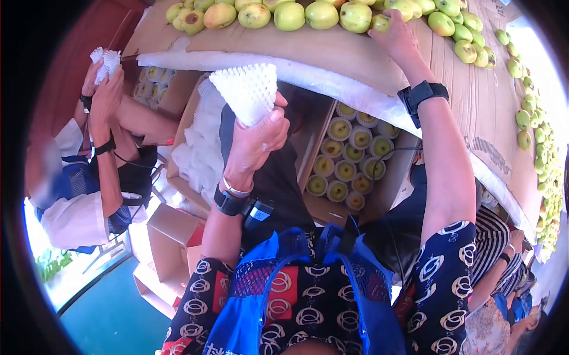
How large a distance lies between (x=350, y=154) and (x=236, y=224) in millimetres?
518

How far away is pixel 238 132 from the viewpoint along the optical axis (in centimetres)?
21.1

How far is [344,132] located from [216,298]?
23.02 inches

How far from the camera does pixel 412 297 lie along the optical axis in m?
0.162

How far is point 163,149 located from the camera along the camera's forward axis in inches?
31.28

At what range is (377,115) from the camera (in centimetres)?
29.8

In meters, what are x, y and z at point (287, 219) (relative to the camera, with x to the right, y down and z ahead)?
(-0.027, 0.067, 0.333)

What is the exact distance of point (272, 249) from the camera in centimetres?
27.3

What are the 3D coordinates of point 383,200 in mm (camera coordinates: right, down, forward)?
(269, 58, 554)

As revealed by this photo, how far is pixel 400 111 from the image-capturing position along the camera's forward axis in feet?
0.927

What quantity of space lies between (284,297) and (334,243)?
6.08 inches

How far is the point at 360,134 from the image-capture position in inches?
23.06

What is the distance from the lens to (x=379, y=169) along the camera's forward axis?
600mm

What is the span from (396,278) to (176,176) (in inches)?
29.25

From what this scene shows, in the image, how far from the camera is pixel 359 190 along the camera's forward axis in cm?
65.6

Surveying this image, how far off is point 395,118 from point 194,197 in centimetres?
62.8

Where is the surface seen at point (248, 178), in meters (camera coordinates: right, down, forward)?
(-0.080, -0.008, 0.264)

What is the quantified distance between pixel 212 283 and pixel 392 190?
0.533 metres
